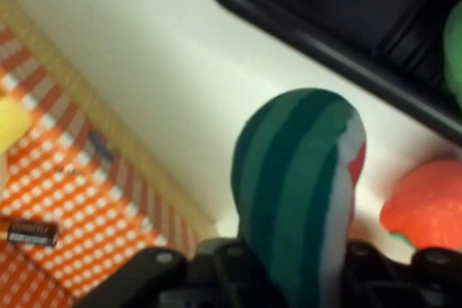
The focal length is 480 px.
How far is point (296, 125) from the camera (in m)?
0.132
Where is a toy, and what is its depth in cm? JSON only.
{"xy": [430, 212], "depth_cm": 26.3}
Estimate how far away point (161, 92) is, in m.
0.289
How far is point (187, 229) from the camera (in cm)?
25.9
